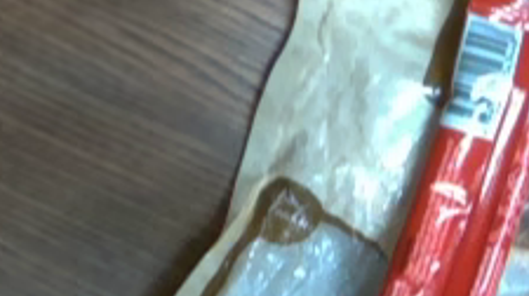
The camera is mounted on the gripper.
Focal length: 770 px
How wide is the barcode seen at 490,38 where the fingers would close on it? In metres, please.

0.015 metres.

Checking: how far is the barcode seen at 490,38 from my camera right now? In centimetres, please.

21.3 centimetres.

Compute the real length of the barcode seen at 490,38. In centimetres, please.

3.2 centimetres.

